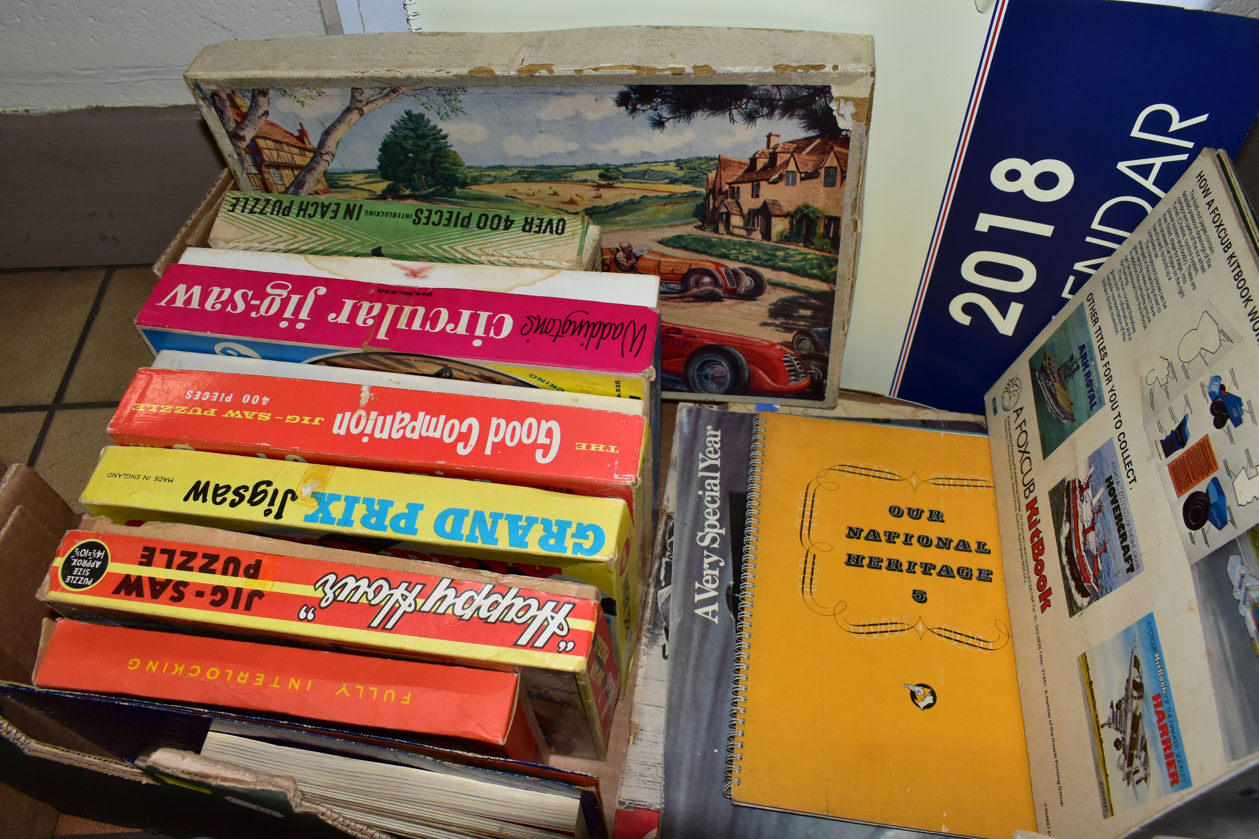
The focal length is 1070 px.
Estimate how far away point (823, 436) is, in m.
0.59
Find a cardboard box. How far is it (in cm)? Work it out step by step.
Pixel: (297, 683)
Endpoints: (40, 649), (535, 721)
Apparent size = √((535 − 40)² + (721 − 649)²) = 500 px
Real size ≈ 19.5 cm
Depth = focal length × real size / apparent size = 1070 × 19.5 / 500 = 41.7 cm
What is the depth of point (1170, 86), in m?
0.44
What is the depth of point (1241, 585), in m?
0.38
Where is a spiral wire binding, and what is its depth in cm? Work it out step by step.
Pixel: (744, 603)
Endpoints: (729, 795), (759, 418)
Apparent size = √((759 − 729)² + (795 − 418)²) = 378 px
Real size ≈ 18.5 cm
Depth = focal length × real size / apparent size = 1070 × 18.5 / 378 = 52.4 cm
